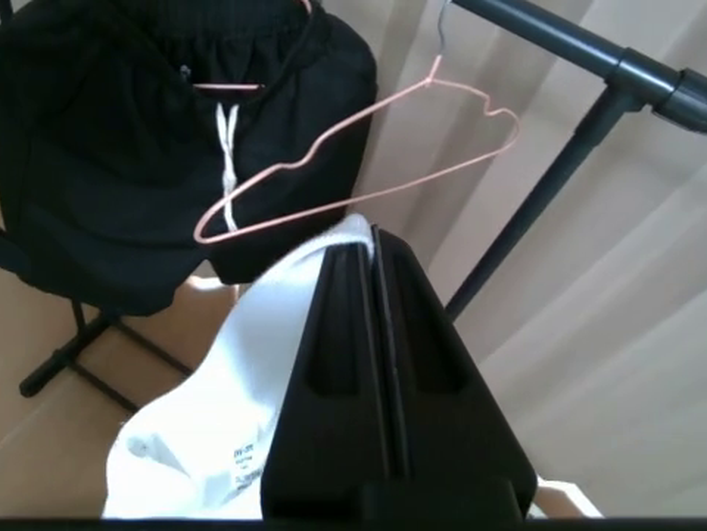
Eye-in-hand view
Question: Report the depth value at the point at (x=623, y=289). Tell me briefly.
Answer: 903 mm or so.

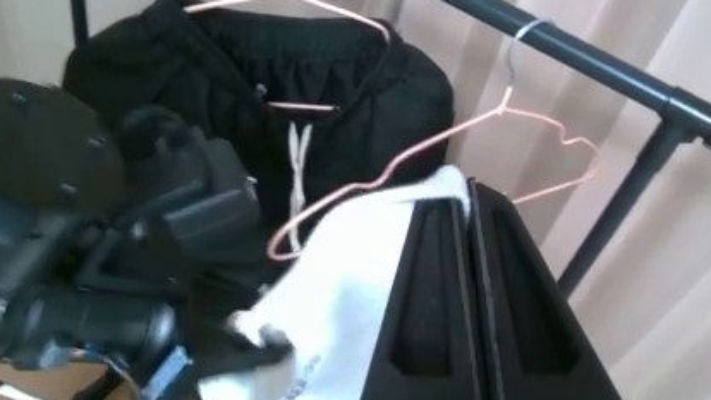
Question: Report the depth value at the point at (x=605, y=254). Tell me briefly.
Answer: 958 mm or so.

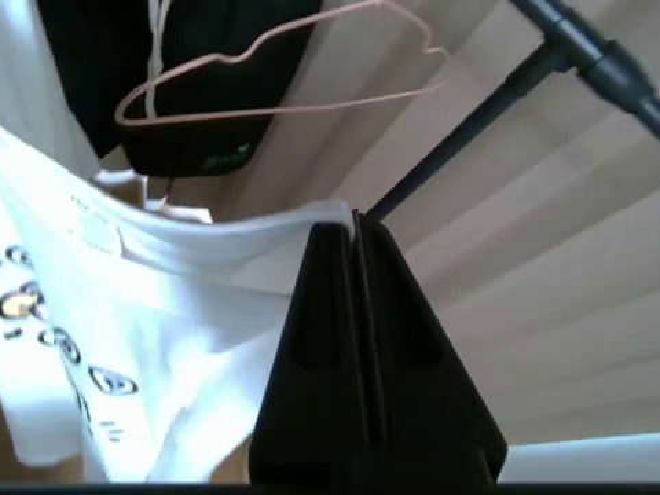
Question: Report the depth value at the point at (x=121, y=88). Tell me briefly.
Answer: 593 mm or so.

